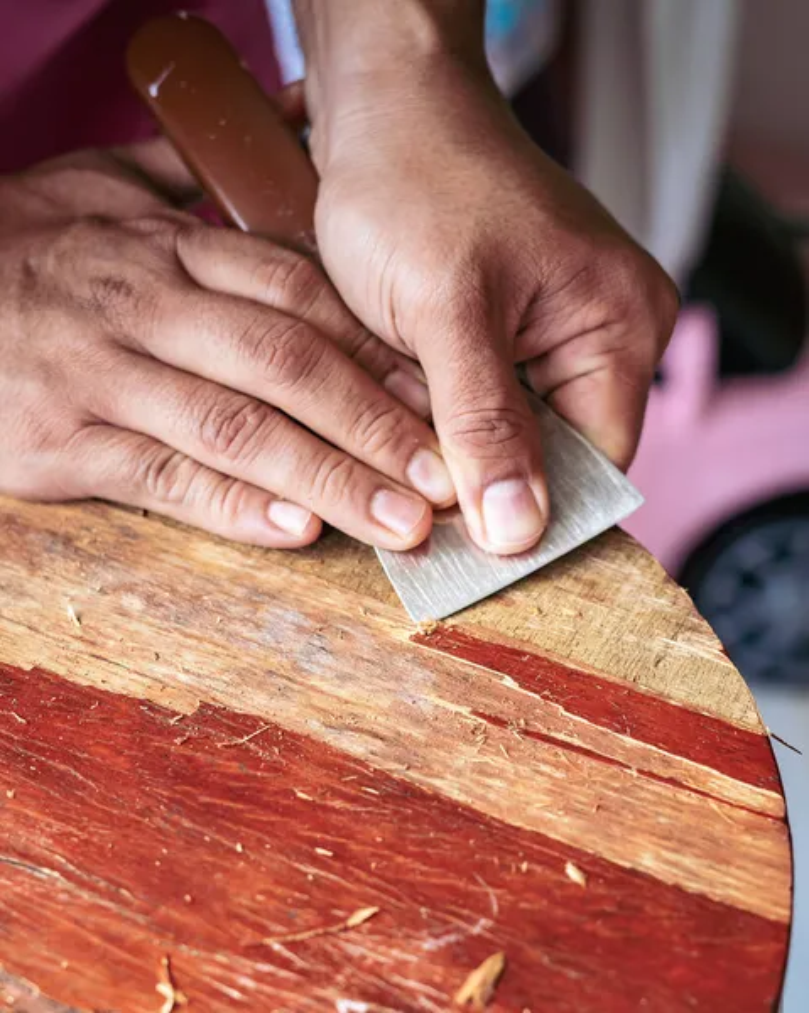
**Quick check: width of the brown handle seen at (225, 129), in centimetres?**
It's about 3.2 cm across.

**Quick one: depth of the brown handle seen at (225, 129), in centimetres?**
The depth is 52.6 cm.

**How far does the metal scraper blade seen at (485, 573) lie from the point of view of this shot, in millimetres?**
Somewhere near 463 mm.

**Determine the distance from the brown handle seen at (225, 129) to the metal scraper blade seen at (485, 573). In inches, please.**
~6.5 in

